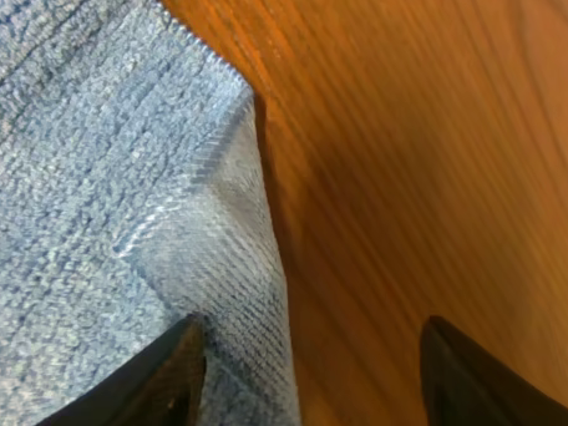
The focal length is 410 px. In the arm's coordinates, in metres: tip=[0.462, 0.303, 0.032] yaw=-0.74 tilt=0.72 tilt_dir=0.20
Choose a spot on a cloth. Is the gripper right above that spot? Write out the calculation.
Cloth: pixel (92, 234)
Where the gripper would land: (262, 328)
Offset right in the picture ≈ -0.046 m
Offset up in the picture ≈ 0.027 m
Picture right, in the arm's axes = (cos(yaw), sin(yaw)) = (cos(-0.74), sin(-0.74)) = (0.738, -0.674)
Picture up, in the arm's axes = (-sin(yaw), cos(yaw)) = (0.674, 0.738)
Move = offset right × picture right + offset up × picture up = -0.046 × (0.738, -0.674) + 0.027 × (0.674, 0.738) = (-0.016, 0.051) m
New position = tip + move = (0.462, 0.303) + (-0.016, 0.051) = (0.446, 0.354) m
Length of the move = √((-0.016)² + 0.051²) = 0.053 m
Lined up (within 0.02 m)? 0.053 ≥ 0.02, so no
